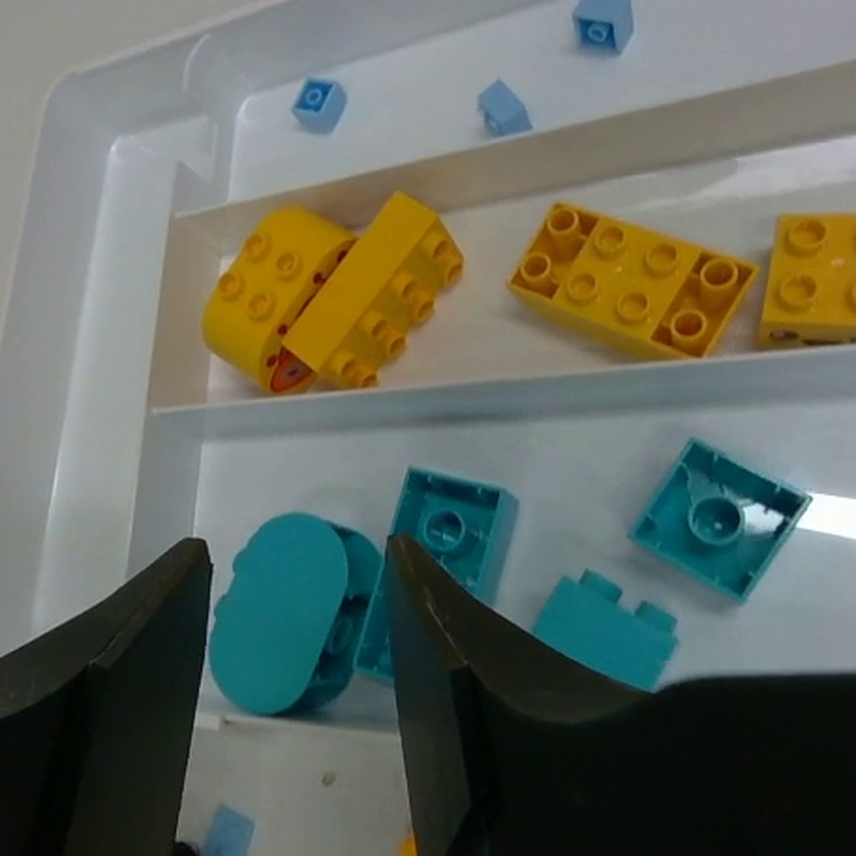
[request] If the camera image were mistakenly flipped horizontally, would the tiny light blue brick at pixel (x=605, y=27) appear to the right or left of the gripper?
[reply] left
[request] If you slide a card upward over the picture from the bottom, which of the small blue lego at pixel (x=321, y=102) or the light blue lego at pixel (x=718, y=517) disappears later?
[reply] the small blue lego
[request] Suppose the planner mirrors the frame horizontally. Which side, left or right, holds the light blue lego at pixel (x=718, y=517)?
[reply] left
